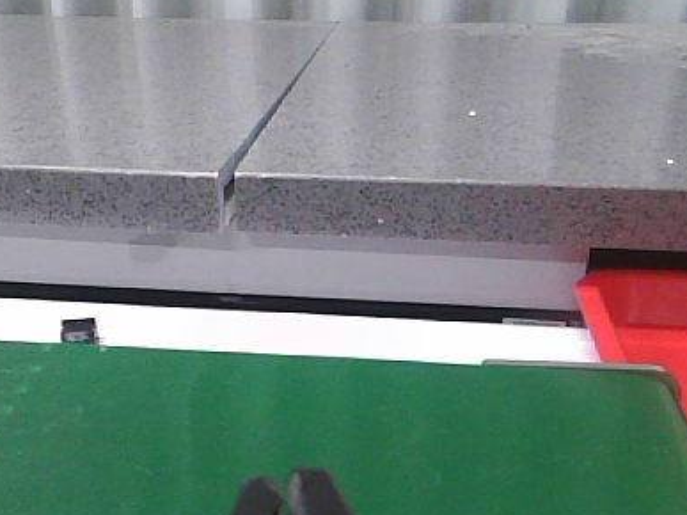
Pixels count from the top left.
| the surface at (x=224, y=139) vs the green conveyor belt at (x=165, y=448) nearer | the green conveyor belt at (x=165, y=448) |
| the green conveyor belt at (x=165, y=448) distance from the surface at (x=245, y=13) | 88.1 cm |
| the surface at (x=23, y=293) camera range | 58.9 cm |
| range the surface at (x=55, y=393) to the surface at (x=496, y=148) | 34.2 cm |
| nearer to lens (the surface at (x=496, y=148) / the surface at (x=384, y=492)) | the surface at (x=384, y=492) |
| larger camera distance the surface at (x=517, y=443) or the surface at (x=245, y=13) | the surface at (x=245, y=13) |
